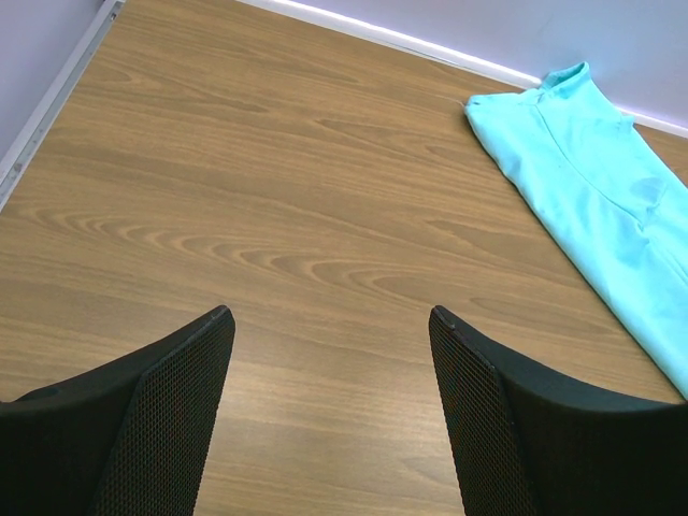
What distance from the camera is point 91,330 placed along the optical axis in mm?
316

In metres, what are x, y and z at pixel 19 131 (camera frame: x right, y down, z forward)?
(-0.300, -0.121, 0.382)

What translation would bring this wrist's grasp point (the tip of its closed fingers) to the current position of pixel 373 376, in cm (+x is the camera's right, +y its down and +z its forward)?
(2.8, 7.5, 19.9)

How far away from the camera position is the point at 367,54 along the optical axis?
0.50m

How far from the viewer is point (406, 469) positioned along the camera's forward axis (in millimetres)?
325

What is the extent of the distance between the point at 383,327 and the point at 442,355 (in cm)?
23.4

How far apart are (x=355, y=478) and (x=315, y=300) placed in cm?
14.3

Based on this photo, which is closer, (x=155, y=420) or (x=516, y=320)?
(x=155, y=420)

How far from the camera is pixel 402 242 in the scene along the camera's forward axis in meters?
0.41

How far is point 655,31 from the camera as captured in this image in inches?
19.00

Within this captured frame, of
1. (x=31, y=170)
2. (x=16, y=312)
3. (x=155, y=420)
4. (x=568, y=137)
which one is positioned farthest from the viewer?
(x=568, y=137)

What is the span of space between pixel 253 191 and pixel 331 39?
0.23 metres

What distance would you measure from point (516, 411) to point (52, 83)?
1.673 ft

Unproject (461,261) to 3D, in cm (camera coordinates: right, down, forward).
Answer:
(11.2, -0.1, 41.1)

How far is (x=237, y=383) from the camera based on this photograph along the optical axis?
0.32m

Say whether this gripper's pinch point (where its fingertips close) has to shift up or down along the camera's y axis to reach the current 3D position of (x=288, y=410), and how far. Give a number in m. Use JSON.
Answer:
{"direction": "down", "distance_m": 0.094}

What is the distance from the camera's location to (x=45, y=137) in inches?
14.55

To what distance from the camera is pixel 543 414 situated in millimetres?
65

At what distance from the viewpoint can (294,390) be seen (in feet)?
1.08

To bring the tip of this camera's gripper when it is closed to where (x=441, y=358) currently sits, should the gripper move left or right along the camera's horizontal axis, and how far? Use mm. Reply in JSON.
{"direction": "right", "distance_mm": 37}

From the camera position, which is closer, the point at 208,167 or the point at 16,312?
the point at 16,312

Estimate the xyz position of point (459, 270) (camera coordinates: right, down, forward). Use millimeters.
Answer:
(109, 7, 407)

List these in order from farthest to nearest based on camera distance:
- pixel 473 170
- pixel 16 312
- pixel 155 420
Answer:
1. pixel 473 170
2. pixel 16 312
3. pixel 155 420

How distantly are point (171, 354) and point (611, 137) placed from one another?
1.946 feet

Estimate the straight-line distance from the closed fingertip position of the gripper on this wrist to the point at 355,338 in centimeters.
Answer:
21.4

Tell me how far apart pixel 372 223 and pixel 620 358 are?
0.907 feet

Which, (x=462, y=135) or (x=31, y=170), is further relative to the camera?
(x=462, y=135)
